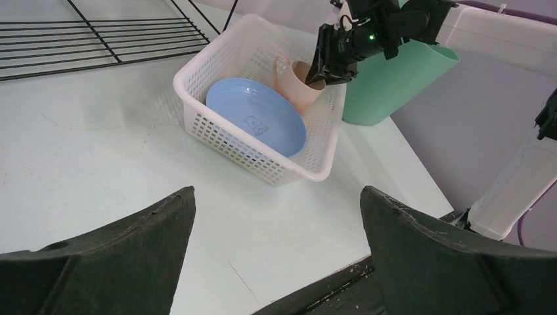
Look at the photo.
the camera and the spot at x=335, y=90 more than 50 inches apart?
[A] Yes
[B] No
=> B
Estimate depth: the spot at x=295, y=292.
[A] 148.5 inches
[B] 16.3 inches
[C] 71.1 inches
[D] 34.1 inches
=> B
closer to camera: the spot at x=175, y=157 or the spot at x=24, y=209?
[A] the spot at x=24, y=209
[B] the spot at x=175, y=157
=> A
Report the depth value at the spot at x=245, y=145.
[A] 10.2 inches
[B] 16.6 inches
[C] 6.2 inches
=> B
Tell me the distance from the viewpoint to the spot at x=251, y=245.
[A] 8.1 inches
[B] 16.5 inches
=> B
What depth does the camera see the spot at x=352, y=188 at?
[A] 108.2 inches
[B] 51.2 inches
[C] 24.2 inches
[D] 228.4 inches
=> C
